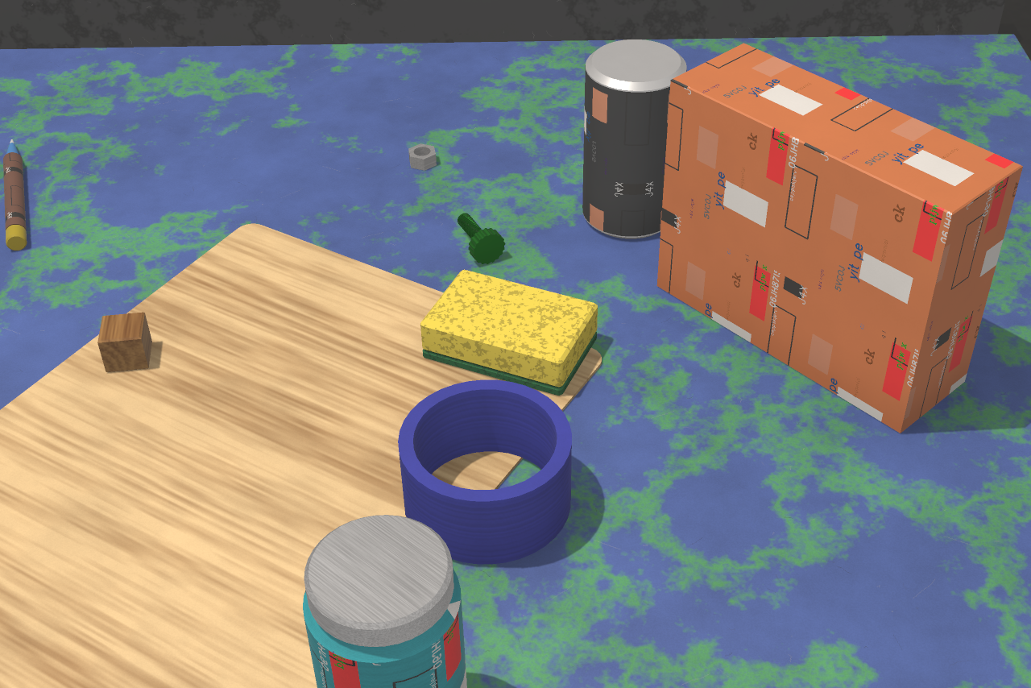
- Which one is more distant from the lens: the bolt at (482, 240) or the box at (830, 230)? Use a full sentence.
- Measured from the camera, the farther of the bolt at (482, 240) and the box at (830, 230) is the bolt.
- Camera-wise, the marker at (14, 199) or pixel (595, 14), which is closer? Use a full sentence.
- From the camera's viewpoint, the closer of the marker at (14, 199) and pixel (595, 14) is the marker at (14, 199).
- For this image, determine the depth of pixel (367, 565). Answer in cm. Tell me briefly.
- The distance from the camera to pixel (367, 565) is 55.3 cm.
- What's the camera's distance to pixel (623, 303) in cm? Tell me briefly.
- The scene depth at pixel (623, 303) is 86.7 cm.
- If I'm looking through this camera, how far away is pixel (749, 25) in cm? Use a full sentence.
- The estimated depth of pixel (749, 25) from the camera is 121.0 cm.
